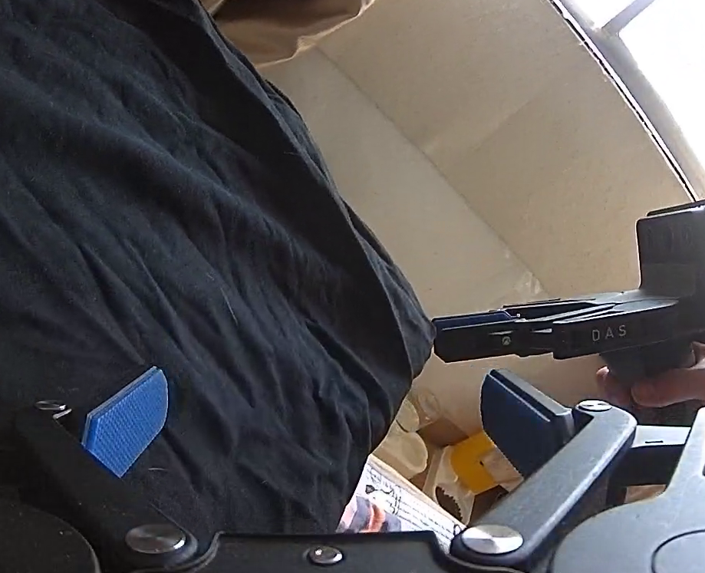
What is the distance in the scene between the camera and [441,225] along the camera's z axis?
3.849 feet

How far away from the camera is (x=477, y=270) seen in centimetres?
120.9

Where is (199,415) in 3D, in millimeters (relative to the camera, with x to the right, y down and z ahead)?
(-51, 45, 188)

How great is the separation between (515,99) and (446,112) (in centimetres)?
13.5

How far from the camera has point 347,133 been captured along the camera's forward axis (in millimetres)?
1093

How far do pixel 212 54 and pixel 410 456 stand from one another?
1.273 metres

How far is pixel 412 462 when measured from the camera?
54.91 inches

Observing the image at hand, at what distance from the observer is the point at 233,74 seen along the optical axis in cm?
26.0

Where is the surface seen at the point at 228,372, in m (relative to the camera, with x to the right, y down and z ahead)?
(-0.045, 0.032, 0.208)

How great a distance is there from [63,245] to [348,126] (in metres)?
0.969

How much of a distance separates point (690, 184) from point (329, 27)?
31.75 inches

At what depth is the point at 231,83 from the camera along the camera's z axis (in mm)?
260

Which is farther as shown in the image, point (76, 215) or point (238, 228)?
point (238, 228)

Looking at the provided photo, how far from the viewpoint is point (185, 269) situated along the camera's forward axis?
20.8 cm

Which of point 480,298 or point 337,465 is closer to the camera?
point 337,465

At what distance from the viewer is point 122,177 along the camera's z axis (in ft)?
0.657

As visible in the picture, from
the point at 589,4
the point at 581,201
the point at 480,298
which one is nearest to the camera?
the point at 589,4

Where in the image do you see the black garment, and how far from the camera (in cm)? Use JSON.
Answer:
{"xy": [42, 153], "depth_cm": 17.2}
